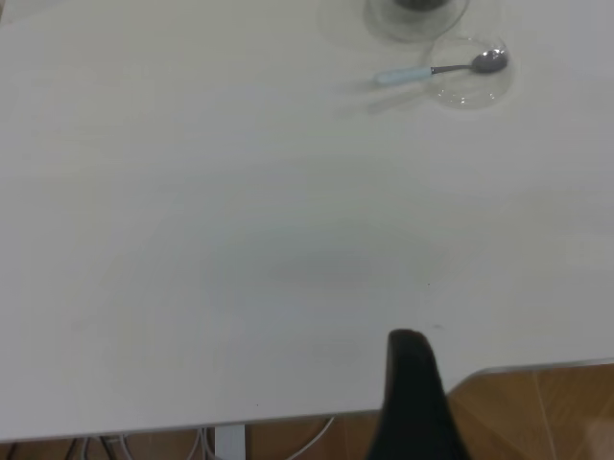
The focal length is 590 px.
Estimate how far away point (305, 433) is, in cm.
116.3
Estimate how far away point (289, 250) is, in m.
0.51
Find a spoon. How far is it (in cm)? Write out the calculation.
Position in the image: (491, 61)
Endpoints: (379, 84), (508, 58)
Span in pixels = sqrt((508 - 379)^2 + (84 - 58)^2) = 132 px
Actual span ≈ 12.9 cm
Distance = focal length * actual span / span in pixels = 590 * 12.9 / 132 = 57.7 cm
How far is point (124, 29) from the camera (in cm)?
62.5
